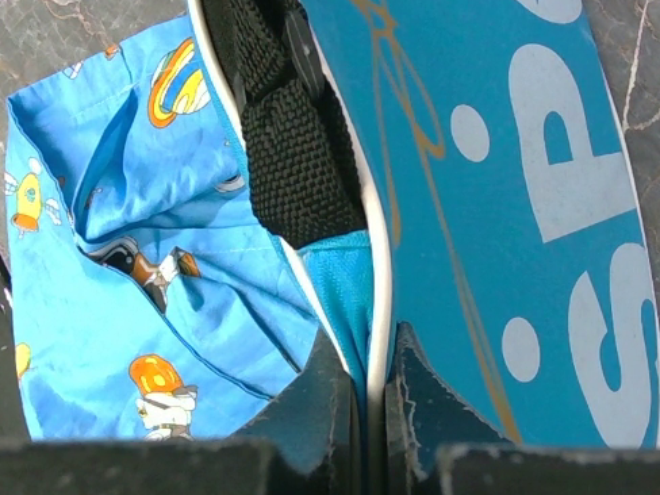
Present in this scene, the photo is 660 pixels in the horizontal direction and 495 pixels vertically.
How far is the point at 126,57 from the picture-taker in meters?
0.364

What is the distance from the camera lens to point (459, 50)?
0.181 metres

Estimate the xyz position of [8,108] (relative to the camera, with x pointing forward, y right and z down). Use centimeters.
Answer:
(38.2, -19.9, -8.6)

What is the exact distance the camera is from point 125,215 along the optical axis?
32.5cm

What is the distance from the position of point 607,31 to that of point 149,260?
278mm

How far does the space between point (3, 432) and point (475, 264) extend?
372 millimetres

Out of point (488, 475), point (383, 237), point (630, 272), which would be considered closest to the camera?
point (488, 475)

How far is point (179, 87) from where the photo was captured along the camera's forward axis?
1.141 feet

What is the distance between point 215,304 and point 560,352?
0.187m

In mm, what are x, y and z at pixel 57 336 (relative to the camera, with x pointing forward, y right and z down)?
(364, -163, 54)

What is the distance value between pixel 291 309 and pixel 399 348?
20.3 cm

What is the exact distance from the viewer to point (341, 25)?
0.445ft

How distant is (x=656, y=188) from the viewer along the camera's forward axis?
0.279 metres

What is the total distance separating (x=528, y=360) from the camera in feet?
0.580

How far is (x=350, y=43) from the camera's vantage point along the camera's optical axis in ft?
0.451

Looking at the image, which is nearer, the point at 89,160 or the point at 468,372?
the point at 468,372

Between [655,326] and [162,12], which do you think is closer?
[655,326]

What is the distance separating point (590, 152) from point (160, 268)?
0.756ft

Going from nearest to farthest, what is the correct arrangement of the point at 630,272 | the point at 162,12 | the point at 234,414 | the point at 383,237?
the point at 383,237, the point at 630,272, the point at 234,414, the point at 162,12

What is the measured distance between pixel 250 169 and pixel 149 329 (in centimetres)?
24.8

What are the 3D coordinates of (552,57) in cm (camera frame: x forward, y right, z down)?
(22.6, 8.8, -7.5)

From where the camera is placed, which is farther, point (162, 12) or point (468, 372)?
point (162, 12)

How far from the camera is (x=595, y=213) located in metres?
0.231
